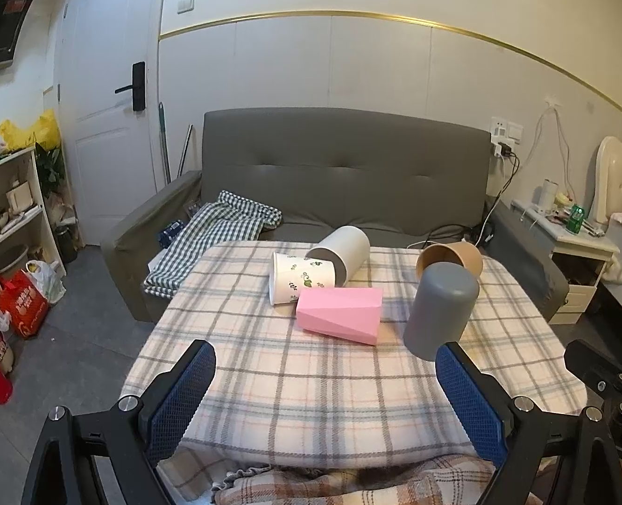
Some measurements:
Input: the spot at 261,395 further than 40 cm from cam
(Y/N)
Output: N
Input: Estimate how far from the lens the spot at 505,149 is. Answer in cm. A rough figure will do.
Output: ~91 cm
Input: What distance separates the spot at 341,165 from the camera in cm? A rough figure will do.
Output: ~102 cm
Input: Need the closer of the spot at 532,211 and the spot at 145,135 to the camera.
Output: the spot at 532,211
